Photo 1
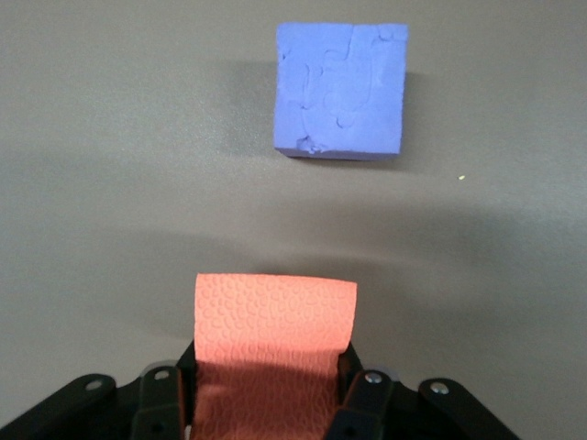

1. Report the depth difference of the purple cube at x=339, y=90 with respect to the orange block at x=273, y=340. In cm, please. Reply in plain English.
The depth gap between the orange block at x=273, y=340 and the farther purple cube at x=339, y=90 is 3.9 cm.
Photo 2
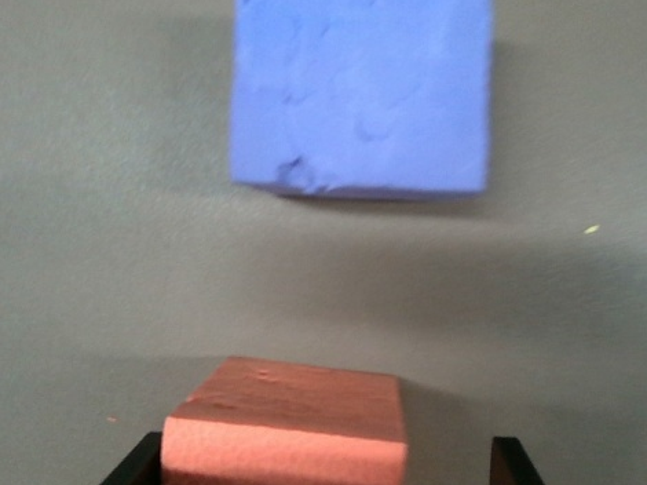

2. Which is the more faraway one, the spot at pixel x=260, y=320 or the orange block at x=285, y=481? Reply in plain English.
As for the spot at pixel x=260, y=320 and the orange block at x=285, y=481, the farther away is the spot at pixel x=260, y=320.
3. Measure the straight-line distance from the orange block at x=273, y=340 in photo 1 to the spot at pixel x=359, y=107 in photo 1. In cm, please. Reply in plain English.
The estimated distance from the spot at pixel x=359, y=107 in photo 1 to the orange block at x=273, y=340 in photo 1 is 11.2 cm.
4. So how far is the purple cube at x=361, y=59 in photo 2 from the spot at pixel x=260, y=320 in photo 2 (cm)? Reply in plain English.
The purple cube at x=361, y=59 in photo 2 and the spot at pixel x=260, y=320 in photo 2 are 10.0 cm apart.
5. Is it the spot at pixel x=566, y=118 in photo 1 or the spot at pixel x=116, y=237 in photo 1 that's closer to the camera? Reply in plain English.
Of the spot at pixel x=566, y=118 in photo 1 and the spot at pixel x=116, y=237 in photo 1, the one in front from the camera's view is the spot at pixel x=566, y=118 in photo 1.
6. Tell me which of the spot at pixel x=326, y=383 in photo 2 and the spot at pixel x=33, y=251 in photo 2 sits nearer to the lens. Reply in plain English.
Depth-wise, of the spot at pixel x=326, y=383 in photo 2 and the spot at pixel x=33, y=251 in photo 2, the nearer is the spot at pixel x=326, y=383 in photo 2.
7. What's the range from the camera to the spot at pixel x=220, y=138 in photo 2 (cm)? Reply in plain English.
The estimated depth of the spot at pixel x=220, y=138 in photo 2 from the camera is 18.9 cm.
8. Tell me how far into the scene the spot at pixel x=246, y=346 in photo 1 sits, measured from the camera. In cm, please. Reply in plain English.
The camera sees the spot at pixel x=246, y=346 in photo 1 at a depth of 12.8 cm.
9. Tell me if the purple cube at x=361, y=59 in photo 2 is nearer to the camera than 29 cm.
Yes.
